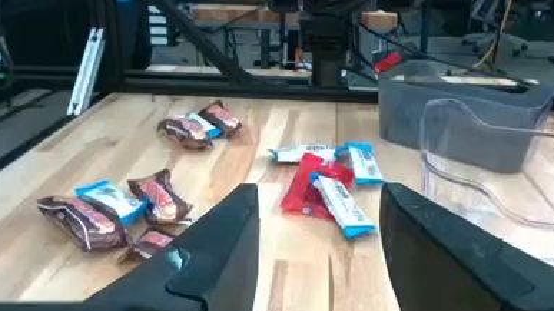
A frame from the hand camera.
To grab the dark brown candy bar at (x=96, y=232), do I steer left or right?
left

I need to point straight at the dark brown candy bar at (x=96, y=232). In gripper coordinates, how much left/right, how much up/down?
left by 164 millimeters, then down by 154 millimeters

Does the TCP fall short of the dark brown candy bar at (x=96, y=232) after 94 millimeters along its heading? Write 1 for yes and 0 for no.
1

